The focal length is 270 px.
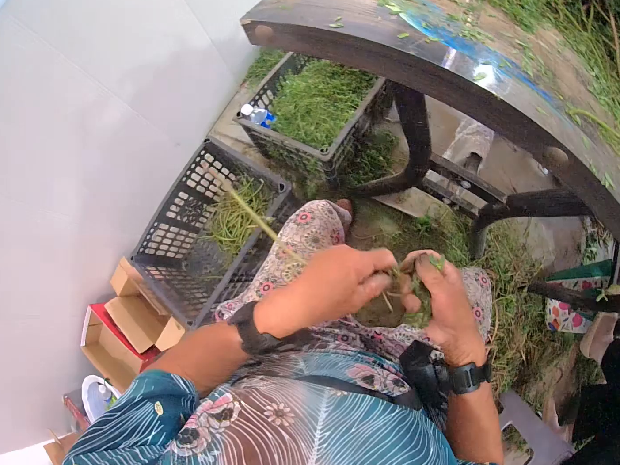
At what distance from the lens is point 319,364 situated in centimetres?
28.7

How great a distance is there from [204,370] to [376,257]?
0.210 m

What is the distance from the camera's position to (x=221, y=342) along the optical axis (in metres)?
0.247

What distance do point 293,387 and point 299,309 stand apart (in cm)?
8.3

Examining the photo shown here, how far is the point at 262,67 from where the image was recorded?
1.109m

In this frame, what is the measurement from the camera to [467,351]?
0.790 feet

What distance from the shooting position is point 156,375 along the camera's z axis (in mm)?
219

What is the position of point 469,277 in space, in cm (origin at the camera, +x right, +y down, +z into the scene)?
(29.1, 7.6, 42.7)

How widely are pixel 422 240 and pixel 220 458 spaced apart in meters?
0.886

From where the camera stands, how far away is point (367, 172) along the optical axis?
94.3 centimetres

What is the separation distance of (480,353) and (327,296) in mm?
189

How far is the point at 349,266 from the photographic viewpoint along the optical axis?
24.5 cm

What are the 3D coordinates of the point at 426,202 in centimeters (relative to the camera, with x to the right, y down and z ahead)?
(41.0, -11.1, 89.7)

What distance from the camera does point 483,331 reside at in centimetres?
36.7

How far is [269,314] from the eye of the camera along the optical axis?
247 mm

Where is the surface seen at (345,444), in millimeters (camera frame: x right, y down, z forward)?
(31, 180, 178)

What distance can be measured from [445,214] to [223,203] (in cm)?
82.1
